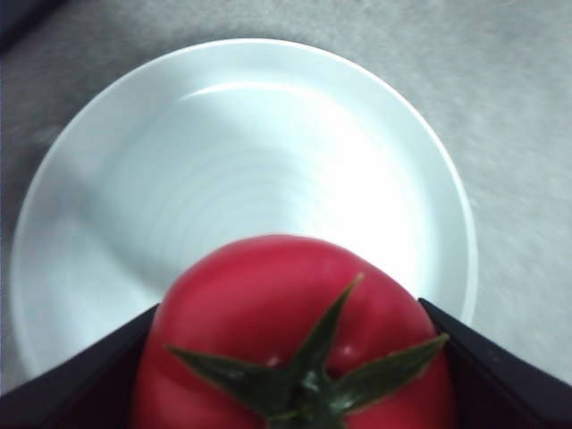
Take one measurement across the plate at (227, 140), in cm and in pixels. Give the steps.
Physical size ~ 17.4 cm
Opposite edges: (19, 222), (453, 168)
Size in pixels = sqrt((453 - 19)**2 + (222 - 168)**2) = 437 px
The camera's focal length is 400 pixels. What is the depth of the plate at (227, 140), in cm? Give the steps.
Distance from the camera = focal length * physical size / size in pixels = 400 * 17.4 / 437 = 15.9 cm
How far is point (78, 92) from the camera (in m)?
0.165
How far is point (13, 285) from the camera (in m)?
0.149
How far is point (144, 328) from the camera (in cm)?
10.3
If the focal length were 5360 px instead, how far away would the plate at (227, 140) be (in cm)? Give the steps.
Distance from the camera = focal length * physical size / size in pixels = 5360 * 17.4 / 437 = 213.4 cm
